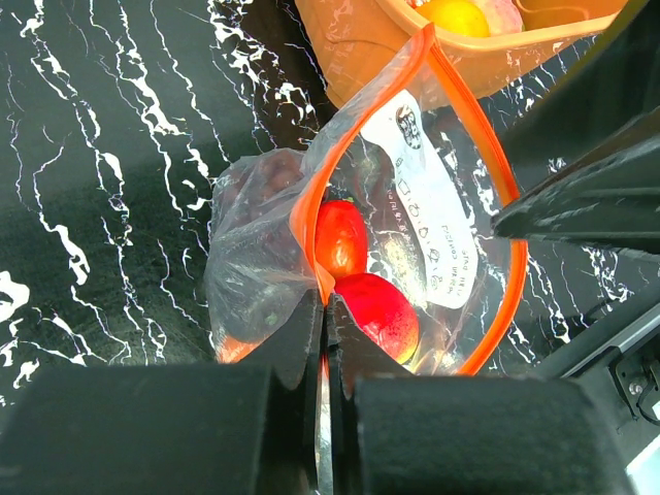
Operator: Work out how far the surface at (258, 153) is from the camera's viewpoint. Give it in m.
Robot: It's about 0.392 m away.
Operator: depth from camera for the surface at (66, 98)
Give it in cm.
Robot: Its depth is about 34.5 cm.
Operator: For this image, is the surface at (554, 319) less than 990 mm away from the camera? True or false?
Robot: true
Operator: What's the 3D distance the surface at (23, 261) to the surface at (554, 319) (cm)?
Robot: Close to 54.0 cm.
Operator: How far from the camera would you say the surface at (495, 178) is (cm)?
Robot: 19.1 cm.
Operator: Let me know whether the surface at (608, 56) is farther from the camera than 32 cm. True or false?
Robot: false
